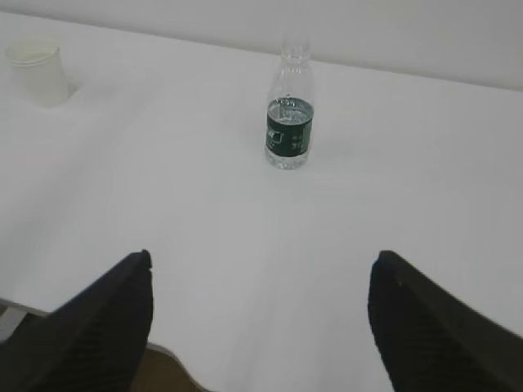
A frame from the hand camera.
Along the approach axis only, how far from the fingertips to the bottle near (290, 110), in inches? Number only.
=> 14.4
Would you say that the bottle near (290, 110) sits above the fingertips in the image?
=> yes
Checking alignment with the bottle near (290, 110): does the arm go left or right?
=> right
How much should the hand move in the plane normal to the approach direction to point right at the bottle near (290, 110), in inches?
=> 1.7 to the right, then 1.8 down
